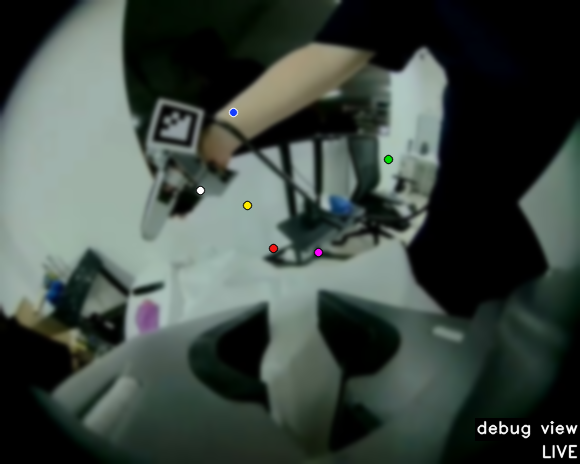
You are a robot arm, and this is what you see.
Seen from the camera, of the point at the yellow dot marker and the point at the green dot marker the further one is the point at the green dot marker.
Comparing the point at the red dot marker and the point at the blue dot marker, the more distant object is the point at the red dot marker.
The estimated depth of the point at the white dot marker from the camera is 192mm.
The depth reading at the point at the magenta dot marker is 1136mm.
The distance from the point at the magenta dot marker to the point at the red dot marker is 395mm.
